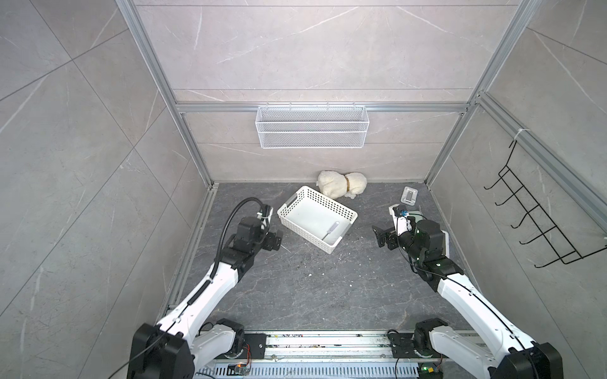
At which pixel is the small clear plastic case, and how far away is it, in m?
(409, 194), 1.162 m
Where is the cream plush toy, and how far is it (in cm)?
(334, 184), 108.8 cm
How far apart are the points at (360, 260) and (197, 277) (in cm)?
65.9
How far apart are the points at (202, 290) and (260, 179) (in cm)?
83.7
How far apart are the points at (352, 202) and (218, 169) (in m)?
0.72
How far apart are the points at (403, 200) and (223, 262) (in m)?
0.91
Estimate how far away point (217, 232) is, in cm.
103.9
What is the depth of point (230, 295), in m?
0.86
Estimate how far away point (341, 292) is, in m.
0.87
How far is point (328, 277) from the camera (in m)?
0.90
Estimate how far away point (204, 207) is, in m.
1.20
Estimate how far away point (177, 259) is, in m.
1.00
